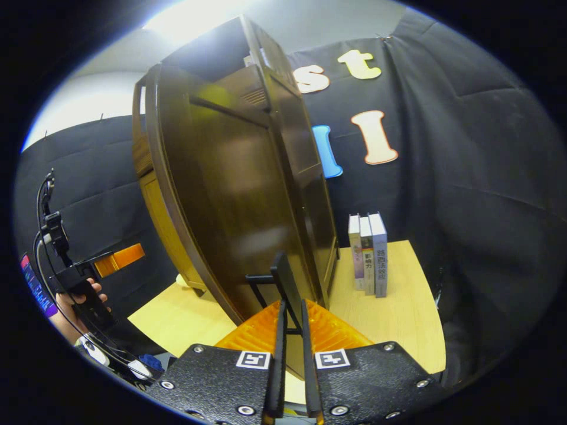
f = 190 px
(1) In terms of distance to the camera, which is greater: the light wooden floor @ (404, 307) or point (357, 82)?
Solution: Point (357, 82)
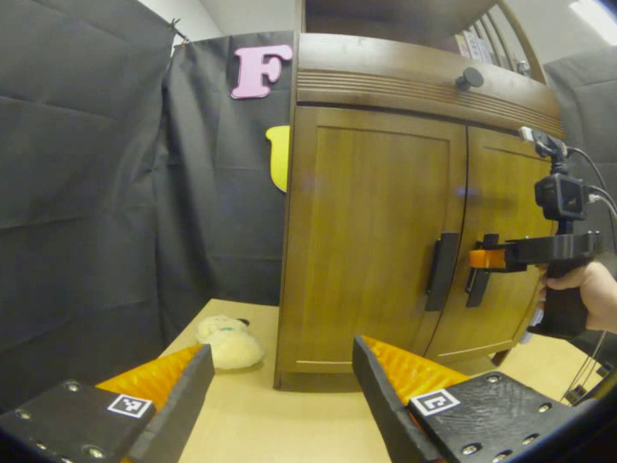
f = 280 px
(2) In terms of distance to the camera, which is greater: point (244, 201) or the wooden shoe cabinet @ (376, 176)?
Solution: Point (244, 201)
